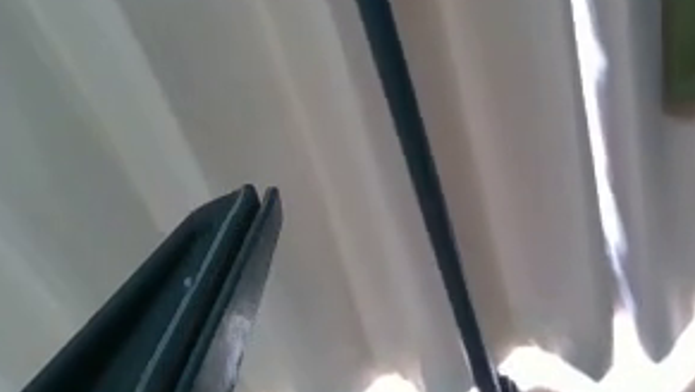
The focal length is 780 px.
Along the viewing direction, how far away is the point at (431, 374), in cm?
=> I'd estimate 100.8 cm.
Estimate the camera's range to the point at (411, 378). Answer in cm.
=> About 104.6 cm from the camera.
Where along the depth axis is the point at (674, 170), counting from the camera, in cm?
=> Estimated at 81.7 cm.
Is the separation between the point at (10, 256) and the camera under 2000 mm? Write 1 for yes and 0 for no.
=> 1
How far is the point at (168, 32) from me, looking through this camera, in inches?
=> Its depth is about 29.6 in.
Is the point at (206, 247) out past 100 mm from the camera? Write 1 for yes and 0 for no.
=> 1
